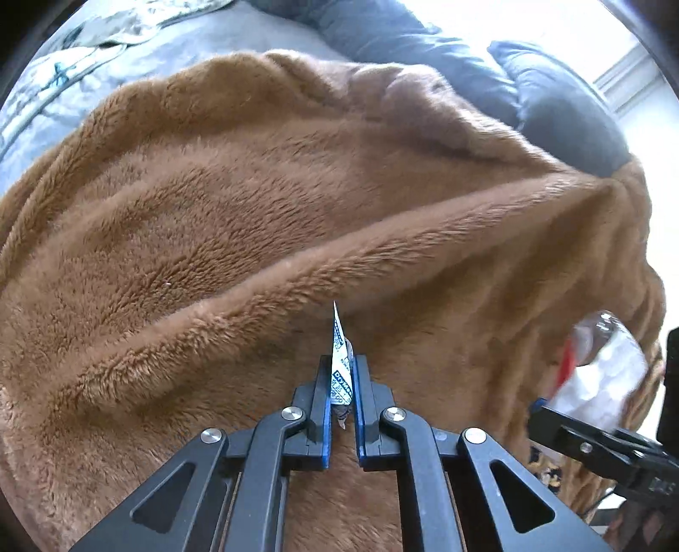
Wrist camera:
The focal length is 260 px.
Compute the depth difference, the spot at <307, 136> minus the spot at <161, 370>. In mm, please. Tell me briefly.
90 millimetres more distance.
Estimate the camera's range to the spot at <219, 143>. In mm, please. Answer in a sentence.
I'd estimate 157 millimetres.
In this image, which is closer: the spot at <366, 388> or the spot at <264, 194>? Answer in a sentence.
The spot at <366, 388> is closest.
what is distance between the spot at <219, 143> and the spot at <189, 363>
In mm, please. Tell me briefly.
Looks like 157 millimetres.
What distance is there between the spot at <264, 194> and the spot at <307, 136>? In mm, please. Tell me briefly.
Around 74 millimetres.
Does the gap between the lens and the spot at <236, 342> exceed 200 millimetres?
no
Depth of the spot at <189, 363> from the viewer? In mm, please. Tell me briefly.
Maybe 100 millimetres.
